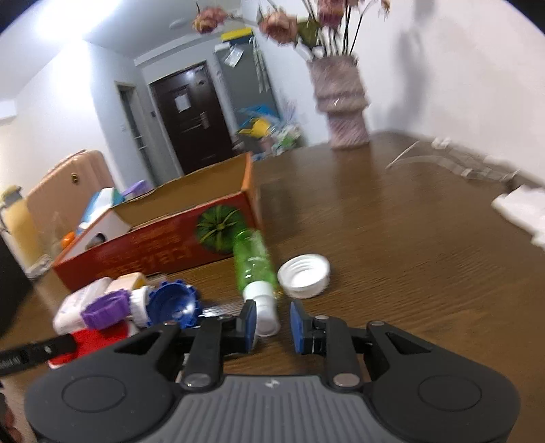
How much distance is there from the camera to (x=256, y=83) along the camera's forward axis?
258.0 centimetres

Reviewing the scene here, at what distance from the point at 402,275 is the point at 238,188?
0.357 metres

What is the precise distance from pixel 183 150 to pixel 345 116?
4611mm

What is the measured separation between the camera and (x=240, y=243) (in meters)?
0.253

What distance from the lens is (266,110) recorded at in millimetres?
2449

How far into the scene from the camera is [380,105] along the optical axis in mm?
696

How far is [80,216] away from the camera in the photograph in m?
0.567

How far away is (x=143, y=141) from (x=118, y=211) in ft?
12.685

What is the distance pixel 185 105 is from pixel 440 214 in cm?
492.7

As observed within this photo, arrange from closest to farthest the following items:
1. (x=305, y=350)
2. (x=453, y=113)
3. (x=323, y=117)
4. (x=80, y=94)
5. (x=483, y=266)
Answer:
(x=305, y=350) < (x=483, y=266) < (x=453, y=113) < (x=323, y=117) < (x=80, y=94)

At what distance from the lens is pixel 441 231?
0.220m

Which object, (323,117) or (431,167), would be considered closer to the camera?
(431,167)

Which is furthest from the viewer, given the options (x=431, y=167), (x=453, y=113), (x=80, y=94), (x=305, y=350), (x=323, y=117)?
(x=80, y=94)

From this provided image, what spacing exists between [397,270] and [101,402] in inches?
8.49

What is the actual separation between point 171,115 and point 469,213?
5027mm

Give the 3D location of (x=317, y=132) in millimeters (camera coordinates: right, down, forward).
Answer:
(301, -787, 1614)

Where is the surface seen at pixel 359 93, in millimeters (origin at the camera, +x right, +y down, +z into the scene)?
(203, -359, 497)

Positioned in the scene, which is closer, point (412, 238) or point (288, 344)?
point (288, 344)

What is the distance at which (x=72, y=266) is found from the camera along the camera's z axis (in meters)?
0.274

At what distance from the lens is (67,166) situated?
0.495 meters

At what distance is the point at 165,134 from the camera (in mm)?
4225

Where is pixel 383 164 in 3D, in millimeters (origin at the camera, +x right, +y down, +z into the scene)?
(201, -149, 419)
